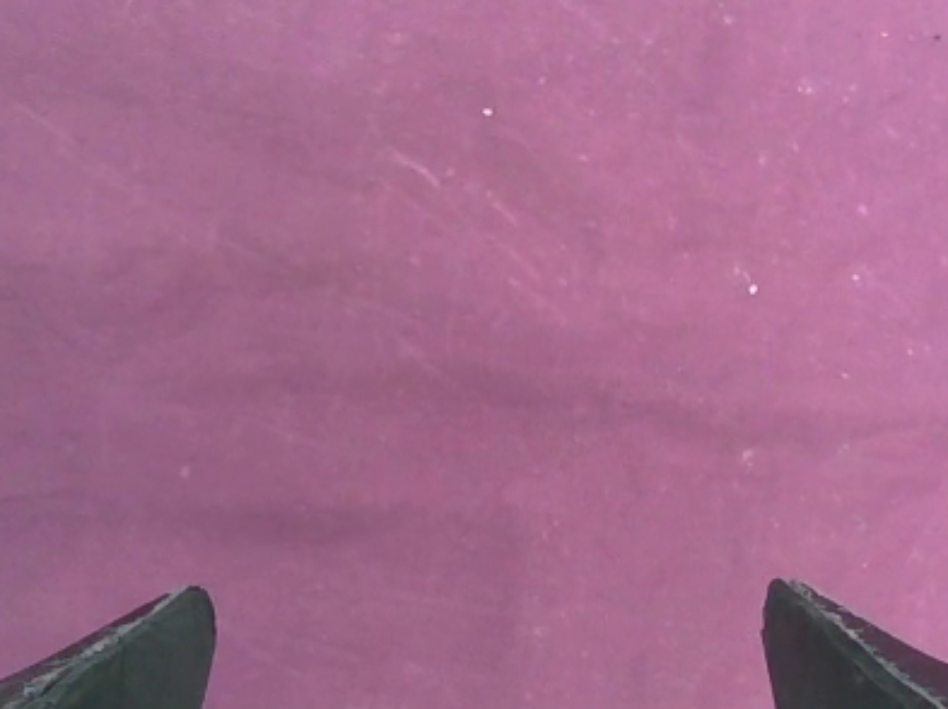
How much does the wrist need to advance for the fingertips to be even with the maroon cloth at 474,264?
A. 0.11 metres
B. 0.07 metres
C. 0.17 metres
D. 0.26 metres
A
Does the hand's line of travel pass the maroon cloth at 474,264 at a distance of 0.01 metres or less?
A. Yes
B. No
B
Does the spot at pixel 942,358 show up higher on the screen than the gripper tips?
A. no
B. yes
B
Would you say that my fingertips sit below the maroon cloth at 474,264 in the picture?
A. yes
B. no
A
